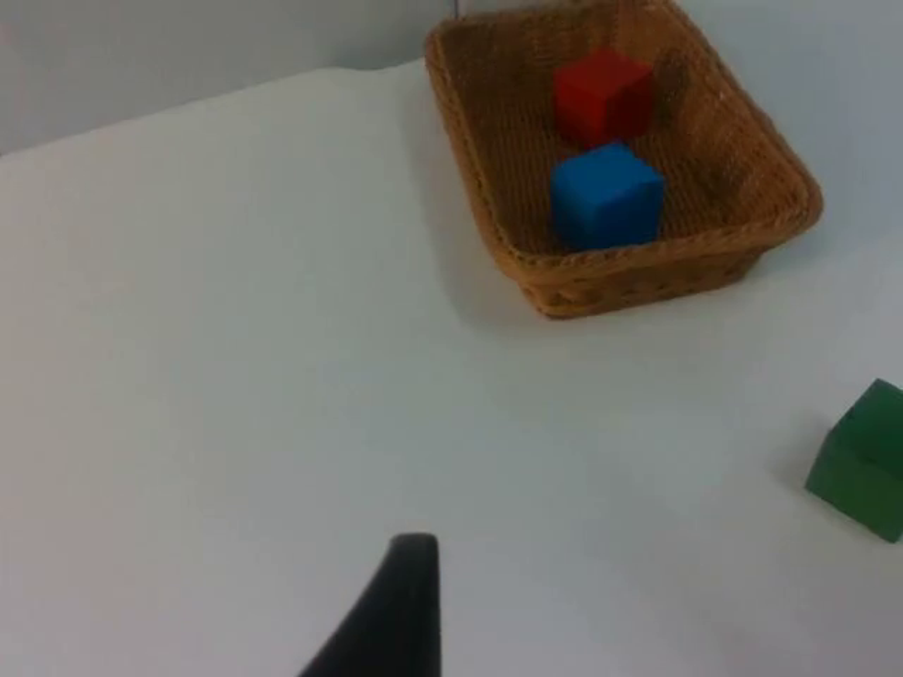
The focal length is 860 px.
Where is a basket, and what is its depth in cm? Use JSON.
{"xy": [634, 268], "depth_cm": 47.8}
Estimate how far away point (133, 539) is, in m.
0.449
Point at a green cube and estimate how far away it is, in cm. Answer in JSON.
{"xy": [865, 460], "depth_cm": 40.3}
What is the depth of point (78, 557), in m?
0.443
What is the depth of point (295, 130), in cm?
68.4
